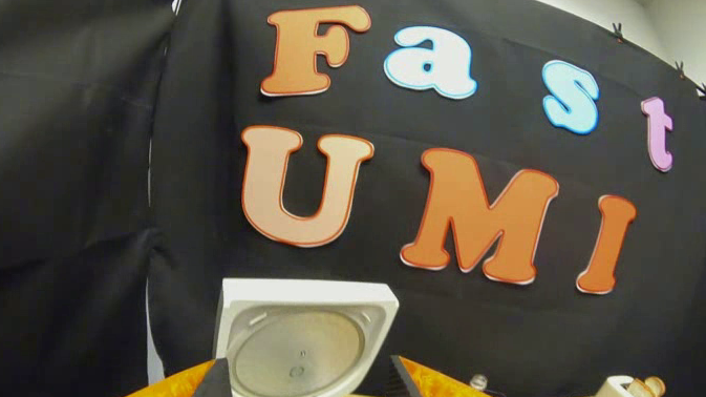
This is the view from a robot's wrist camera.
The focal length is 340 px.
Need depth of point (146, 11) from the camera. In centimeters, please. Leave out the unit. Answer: 69.1
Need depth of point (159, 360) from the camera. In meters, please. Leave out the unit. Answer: 0.868
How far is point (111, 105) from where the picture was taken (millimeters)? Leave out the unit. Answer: 643
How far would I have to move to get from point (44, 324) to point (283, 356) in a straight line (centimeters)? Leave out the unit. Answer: 54.4
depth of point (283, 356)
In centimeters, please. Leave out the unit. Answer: 38.3
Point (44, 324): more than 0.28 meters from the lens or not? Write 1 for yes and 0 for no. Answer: 1
